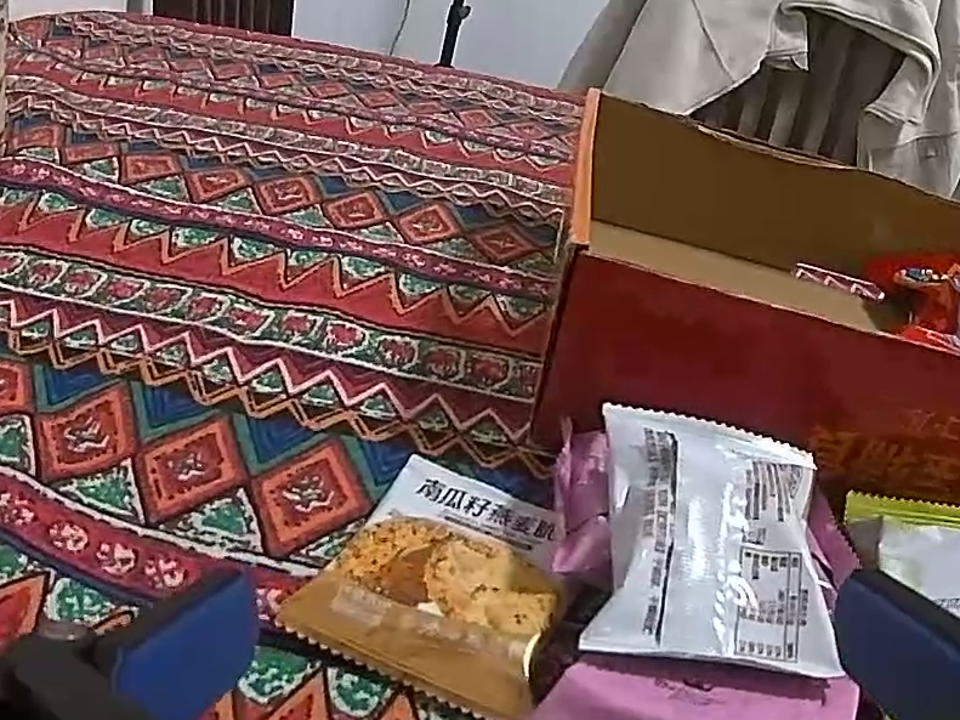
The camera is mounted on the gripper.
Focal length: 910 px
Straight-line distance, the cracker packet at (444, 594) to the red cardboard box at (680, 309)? 0.111 m
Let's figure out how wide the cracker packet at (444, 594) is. 0.054 m
